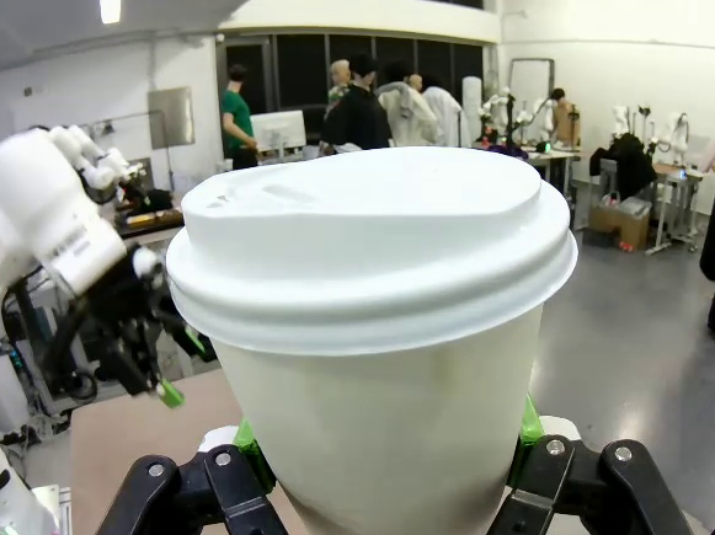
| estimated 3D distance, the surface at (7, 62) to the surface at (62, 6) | 2.39 m |
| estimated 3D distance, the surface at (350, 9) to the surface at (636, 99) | 4.53 m |
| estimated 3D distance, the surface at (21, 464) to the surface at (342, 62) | 3.38 m |
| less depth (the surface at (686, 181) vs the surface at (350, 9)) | The surface at (686, 181) |
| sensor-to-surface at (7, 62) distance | 4.07 m |
